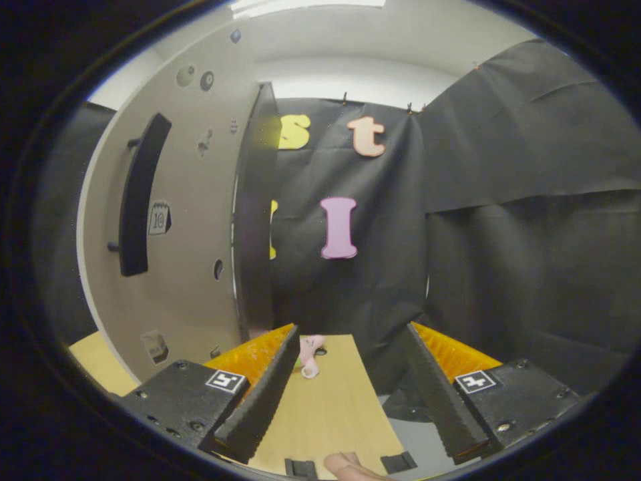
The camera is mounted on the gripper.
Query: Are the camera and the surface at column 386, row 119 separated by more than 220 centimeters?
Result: no
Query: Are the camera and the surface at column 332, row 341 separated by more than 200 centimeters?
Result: no
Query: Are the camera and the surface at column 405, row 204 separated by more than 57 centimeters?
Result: yes
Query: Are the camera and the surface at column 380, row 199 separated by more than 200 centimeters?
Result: no
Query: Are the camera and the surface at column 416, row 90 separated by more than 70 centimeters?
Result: yes
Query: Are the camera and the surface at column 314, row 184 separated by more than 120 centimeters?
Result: no
